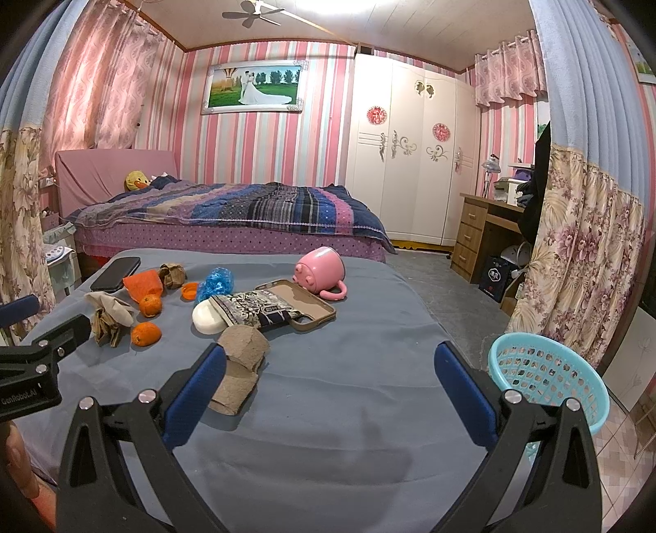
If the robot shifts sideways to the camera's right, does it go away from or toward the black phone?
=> Away from
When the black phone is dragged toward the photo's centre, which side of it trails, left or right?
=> Left
